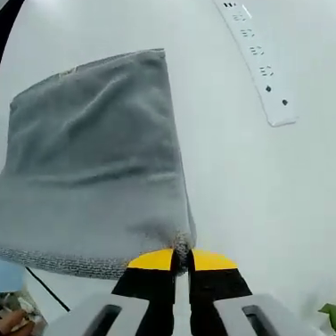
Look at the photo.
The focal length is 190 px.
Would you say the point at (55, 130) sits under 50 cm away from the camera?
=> yes
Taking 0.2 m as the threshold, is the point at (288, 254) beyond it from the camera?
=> yes
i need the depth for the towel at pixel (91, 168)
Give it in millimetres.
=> 258 mm
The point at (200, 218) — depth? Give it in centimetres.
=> 25.4 cm
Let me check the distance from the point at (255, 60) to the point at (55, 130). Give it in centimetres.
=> 34.7 cm
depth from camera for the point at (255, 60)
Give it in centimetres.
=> 24.9 cm
